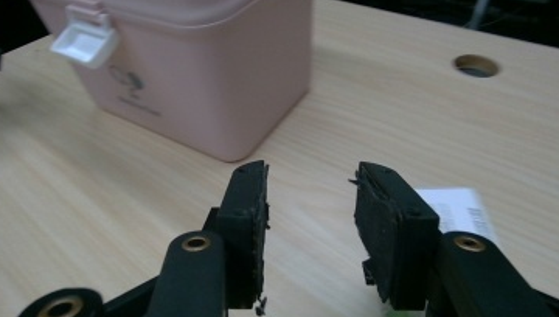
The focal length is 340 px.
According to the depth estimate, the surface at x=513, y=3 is 1616 mm from the camera.
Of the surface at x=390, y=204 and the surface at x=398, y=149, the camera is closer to the surface at x=390, y=204.
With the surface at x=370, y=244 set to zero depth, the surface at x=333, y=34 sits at 365 mm.
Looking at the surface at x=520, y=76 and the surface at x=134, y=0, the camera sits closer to the surface at x=134, y=0.
